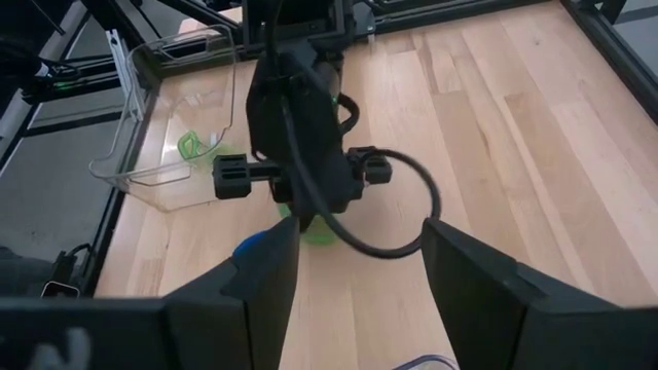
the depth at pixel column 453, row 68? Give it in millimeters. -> Depth: 508 millimeters.
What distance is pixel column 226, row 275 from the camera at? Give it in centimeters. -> Close to 6.8 centimeters.
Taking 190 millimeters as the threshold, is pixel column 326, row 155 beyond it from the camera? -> yes
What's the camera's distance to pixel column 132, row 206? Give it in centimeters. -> About 48.9 centimeters from the camera.
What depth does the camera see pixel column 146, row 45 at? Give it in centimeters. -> Around 59.7 centimeters.
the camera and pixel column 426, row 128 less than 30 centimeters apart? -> no
